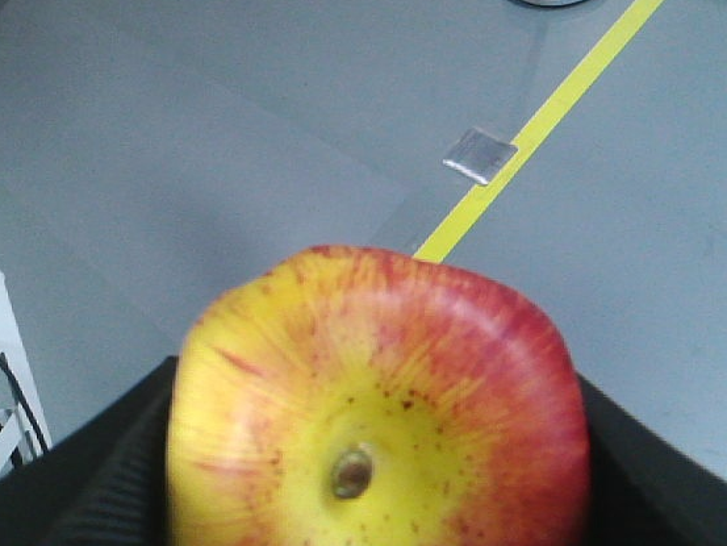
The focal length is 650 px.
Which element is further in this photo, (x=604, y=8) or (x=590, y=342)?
(x=604, y=8)

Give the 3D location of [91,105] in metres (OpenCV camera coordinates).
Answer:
(-0.734, -0.452, 1.749)

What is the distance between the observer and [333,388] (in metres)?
0.10

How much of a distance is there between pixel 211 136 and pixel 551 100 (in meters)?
0.81

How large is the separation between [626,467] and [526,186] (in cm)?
127.3

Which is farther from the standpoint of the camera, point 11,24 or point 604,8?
point 11,24

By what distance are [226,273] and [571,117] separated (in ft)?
2.63

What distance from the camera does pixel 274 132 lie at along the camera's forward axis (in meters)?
1.54

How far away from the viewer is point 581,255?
120.5 cm

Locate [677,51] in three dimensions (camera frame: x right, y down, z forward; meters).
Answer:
(0.680, -0.479, 1.387)

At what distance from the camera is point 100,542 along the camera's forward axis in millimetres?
78

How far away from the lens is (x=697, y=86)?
1332 millimetres

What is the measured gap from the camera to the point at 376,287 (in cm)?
10.3

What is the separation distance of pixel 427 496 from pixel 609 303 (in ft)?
3.72

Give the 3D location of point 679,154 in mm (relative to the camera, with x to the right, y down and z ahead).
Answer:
(617, -233, 1262)

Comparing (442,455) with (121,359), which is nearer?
(442,455)

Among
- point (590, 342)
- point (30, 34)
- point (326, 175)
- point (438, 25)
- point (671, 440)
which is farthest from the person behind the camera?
point (30, 34)

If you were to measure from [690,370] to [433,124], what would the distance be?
0.73 metres

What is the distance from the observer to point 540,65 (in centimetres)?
145.8

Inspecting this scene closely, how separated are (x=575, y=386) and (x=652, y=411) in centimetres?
105.9

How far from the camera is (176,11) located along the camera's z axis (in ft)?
6.16

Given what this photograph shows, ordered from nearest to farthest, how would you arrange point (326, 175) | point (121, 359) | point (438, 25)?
point (121, 359) < point (326, 175) < point (438, 25)

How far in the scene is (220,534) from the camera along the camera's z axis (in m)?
0.09
